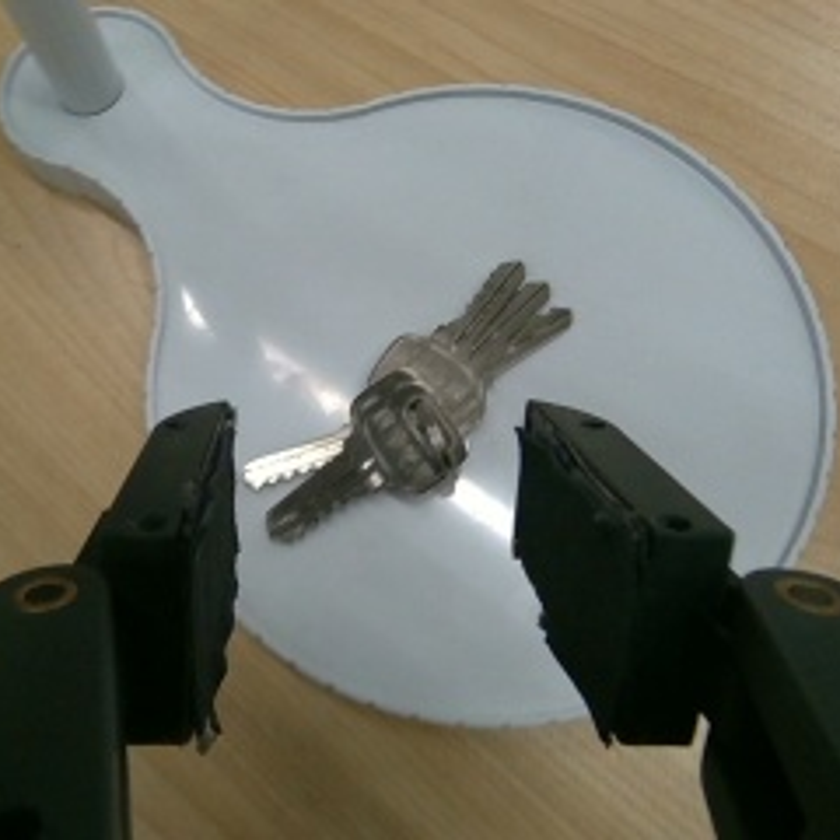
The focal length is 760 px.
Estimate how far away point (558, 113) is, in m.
0.210
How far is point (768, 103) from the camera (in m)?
0.217
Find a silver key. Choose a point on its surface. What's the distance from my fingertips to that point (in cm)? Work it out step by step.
Where the fingertips would meet: pixel (374, 463), depth: about 11.2 cm
Silver key: pixel (404, 449), depth: about 18.1 cm
Forward = object depth - fingertip depth = 18.1 - 11.2 = 6.9 cm
Right of the fingertips: about 1.3 cm
Down from the fingertips: about 0.1 cm
Distance = sqrt(forward^2 + right^2 + down^2) = sqrt(6.9^2 + 1.3^2 + 0.1^2) = 7.0 cm
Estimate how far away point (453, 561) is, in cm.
18.0
